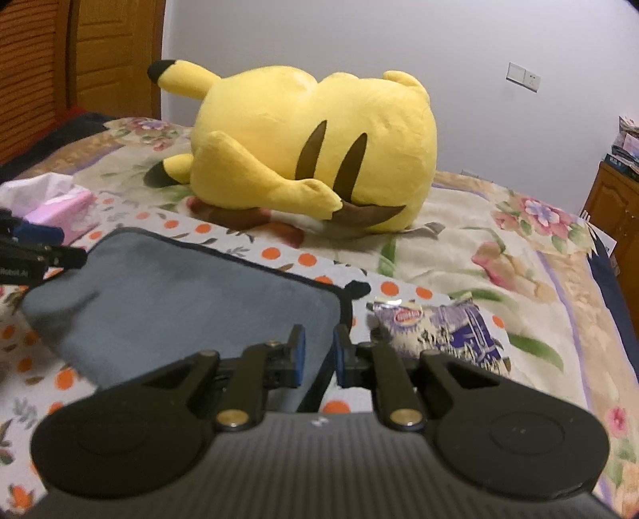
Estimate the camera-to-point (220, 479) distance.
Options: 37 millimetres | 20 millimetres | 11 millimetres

37 millimetres

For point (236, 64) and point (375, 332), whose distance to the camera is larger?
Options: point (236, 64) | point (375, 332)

point (236, 64)

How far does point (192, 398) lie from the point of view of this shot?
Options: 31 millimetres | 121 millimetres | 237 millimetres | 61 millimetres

61 millimetres

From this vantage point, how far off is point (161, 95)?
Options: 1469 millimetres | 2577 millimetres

1469 millimetres

